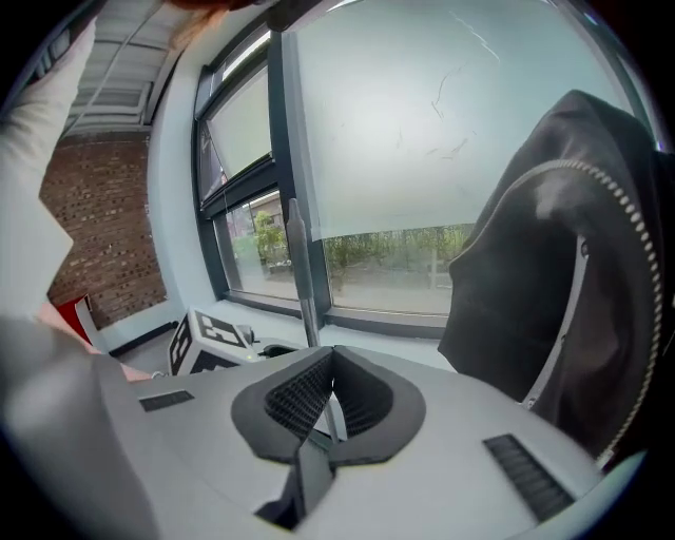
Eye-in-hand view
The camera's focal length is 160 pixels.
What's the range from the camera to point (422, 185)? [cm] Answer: 43.2
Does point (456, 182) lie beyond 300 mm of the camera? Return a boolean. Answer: True
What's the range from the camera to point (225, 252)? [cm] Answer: 105.4
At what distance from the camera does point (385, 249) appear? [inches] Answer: 21.9
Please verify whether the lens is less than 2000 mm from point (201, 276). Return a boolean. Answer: True
